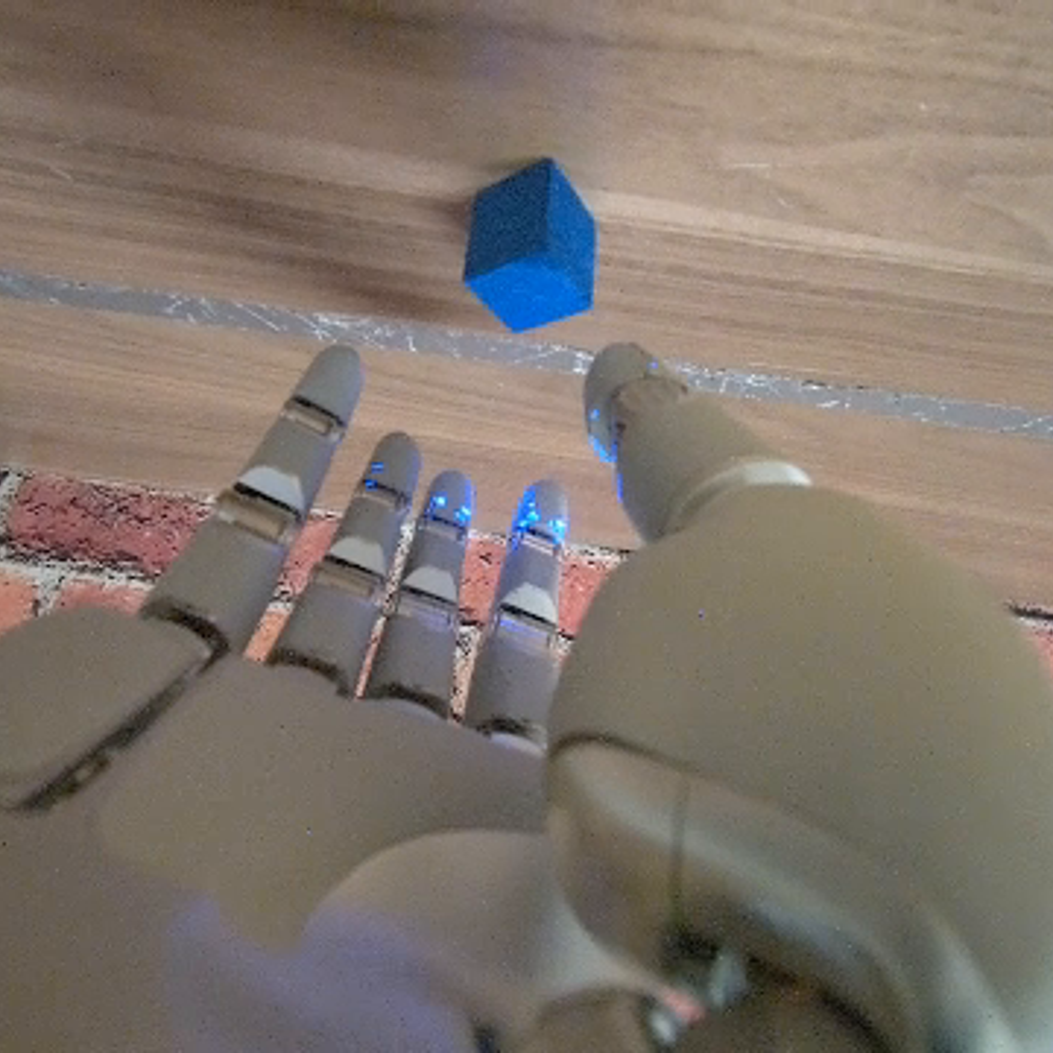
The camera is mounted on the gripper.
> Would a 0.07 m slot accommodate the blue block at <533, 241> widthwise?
yes
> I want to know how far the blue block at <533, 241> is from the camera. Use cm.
approximately 15.9 cm
